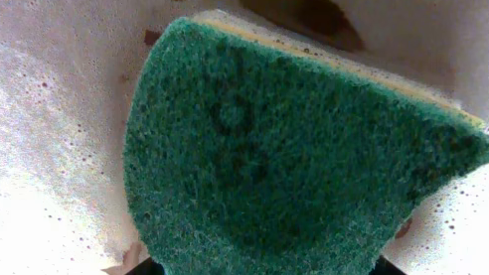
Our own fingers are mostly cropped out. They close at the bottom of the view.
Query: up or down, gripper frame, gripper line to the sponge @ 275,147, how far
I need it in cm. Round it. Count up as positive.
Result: 5
